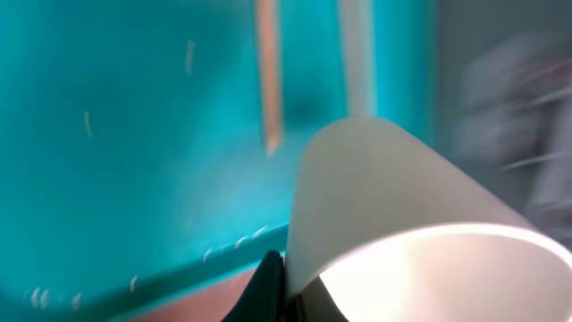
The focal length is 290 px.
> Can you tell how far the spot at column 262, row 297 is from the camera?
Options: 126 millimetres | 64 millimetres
64 millimetres
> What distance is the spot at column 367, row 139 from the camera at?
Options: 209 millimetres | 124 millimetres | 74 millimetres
124 millimetres
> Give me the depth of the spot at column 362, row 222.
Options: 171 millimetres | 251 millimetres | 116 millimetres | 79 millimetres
79 millimetres
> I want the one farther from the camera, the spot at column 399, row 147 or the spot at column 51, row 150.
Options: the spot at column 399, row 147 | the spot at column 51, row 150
the spot at column 51, row 150
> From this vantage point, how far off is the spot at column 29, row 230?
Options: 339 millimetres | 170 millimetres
170 millimetres
